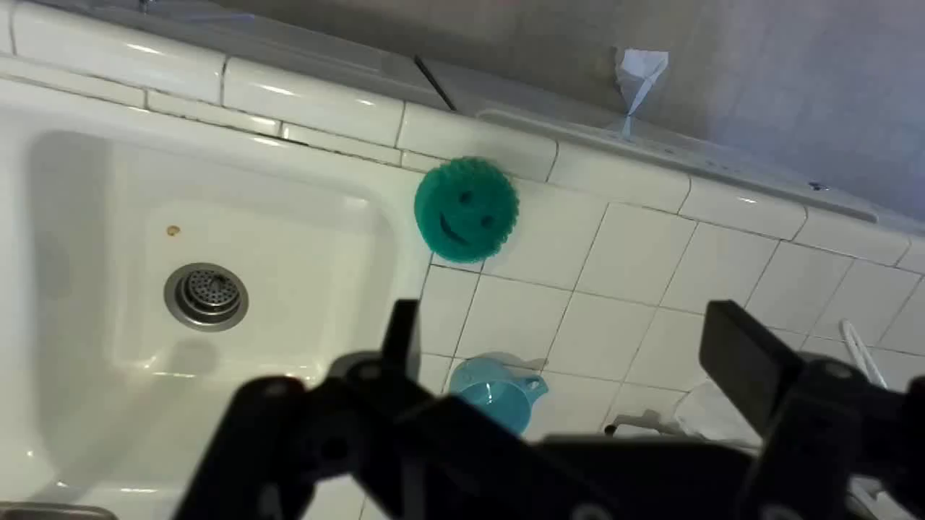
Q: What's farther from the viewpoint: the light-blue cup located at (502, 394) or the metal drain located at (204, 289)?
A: metal drain
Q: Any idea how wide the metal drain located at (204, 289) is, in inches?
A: 4.4
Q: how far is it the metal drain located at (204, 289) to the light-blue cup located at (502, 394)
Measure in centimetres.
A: 45.4
